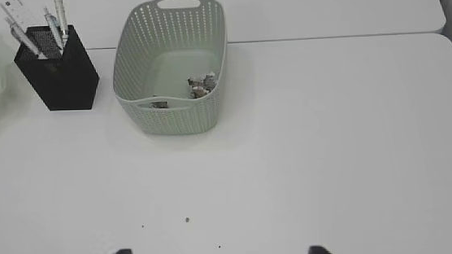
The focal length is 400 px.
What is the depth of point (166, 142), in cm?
60.2
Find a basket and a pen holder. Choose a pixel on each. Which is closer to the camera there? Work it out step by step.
Basket: pixel (167, 45), depth ≈ 68.7 cm
Pen holder: pixel (65, 80), depth ≈ 59.2 cm
Depths: 59.2 < 68.7
Closer to the camera: pen holder
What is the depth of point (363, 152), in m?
0.56
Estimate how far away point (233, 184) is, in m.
0.55
